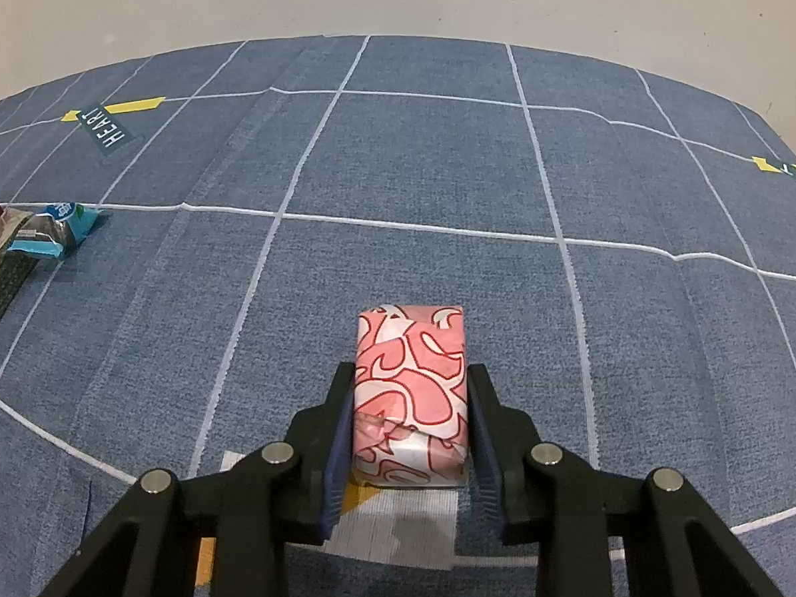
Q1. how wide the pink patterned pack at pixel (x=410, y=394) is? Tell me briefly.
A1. 2.9 cm

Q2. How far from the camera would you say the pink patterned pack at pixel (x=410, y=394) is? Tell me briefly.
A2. 10.1 cm, roughly.

